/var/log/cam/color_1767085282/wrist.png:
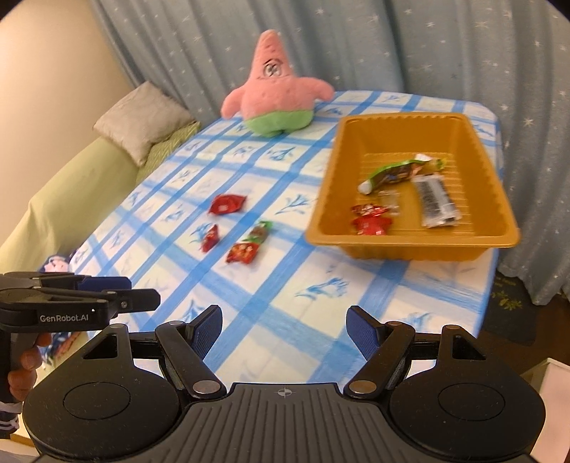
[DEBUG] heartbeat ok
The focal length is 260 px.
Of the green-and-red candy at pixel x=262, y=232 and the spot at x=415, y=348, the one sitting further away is the green-and-red candy at pixel x=262, y=232.
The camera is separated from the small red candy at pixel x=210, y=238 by 393 mm.
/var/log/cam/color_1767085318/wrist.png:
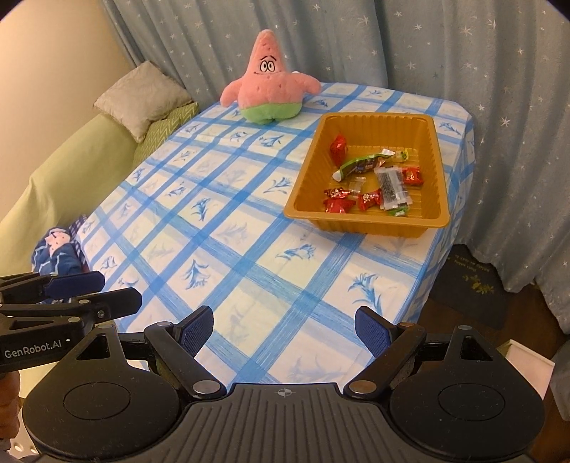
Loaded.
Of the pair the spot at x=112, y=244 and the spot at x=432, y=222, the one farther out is the spot at x=112, y=244.
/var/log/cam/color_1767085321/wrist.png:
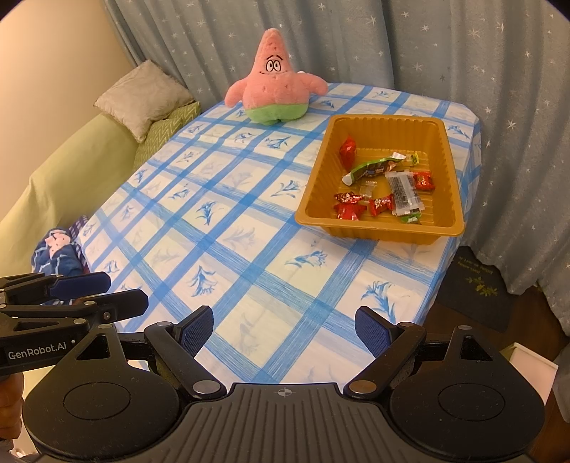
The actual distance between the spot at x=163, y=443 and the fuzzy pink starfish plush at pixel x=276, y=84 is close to 640 mm.
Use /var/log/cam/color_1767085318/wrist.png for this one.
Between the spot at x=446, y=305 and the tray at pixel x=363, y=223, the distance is 935 mm.
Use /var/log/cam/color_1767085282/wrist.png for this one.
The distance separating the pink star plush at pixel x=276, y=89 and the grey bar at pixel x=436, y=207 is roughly 393 mm.
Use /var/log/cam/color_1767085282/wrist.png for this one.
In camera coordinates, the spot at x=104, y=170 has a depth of 1169 mm.
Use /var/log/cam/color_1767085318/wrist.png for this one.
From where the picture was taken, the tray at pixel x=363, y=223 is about 314 mm away.
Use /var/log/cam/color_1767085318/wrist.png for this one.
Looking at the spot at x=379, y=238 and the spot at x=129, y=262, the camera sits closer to the spot at x=379, y=238.
